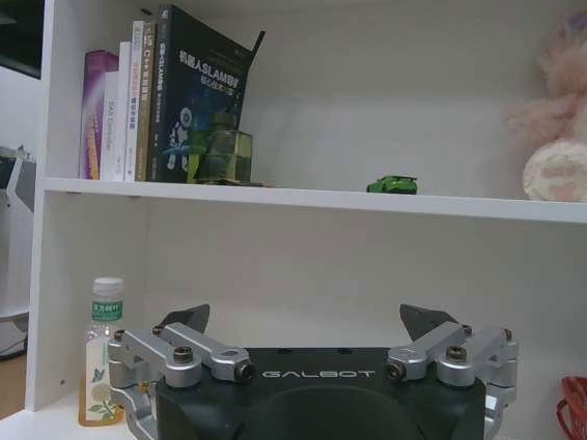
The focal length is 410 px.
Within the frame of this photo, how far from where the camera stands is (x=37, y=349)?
58.5 cm

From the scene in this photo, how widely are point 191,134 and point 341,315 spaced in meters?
0.383

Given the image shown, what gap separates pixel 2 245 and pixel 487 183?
284.7 cm

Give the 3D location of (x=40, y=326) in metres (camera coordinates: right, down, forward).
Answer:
(-0.371, 0.157, 0.586)

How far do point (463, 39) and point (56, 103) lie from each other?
616 mm

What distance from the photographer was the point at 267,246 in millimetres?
724

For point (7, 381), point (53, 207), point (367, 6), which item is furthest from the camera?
point (7, 381)

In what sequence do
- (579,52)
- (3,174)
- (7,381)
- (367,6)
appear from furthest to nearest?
(3,174) → (7,381) → (367,6) → (579,52)

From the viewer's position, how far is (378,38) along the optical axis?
661 millimetres

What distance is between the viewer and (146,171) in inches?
22.96

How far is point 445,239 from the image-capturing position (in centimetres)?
63.2

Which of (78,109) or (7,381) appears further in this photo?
(7,381)

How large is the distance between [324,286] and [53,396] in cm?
45.6

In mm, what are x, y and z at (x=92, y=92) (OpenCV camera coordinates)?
(-312, -198, 623)

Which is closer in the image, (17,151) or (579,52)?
(579,52)

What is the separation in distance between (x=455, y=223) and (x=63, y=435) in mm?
629

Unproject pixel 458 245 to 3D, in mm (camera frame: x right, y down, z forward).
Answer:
(252, 40, 625)

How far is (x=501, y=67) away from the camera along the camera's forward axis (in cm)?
60.5

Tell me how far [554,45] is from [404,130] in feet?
0.721

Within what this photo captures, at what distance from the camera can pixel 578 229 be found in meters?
0.578

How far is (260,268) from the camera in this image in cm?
72.8

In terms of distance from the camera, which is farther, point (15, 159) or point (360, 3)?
point (15, 159)

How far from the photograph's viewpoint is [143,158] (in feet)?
1.918
